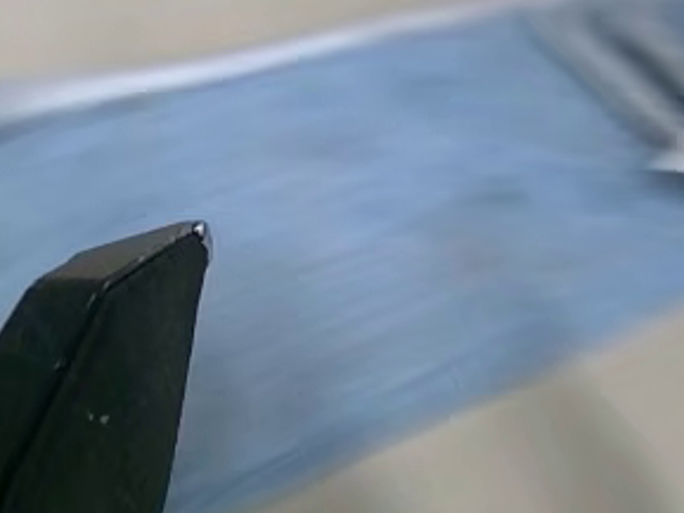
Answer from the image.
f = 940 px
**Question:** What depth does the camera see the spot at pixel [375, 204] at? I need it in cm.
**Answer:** Around 21.8 cm

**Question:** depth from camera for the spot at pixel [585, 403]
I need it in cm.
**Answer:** Around 18.8 cm

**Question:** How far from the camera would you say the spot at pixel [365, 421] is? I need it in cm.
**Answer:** Around 18.0 cm

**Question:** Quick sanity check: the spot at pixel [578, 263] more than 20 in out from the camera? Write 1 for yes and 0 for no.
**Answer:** 0

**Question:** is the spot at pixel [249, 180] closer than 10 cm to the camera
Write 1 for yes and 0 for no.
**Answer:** 0

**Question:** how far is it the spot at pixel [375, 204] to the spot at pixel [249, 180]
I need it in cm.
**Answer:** Around 2.9 cm

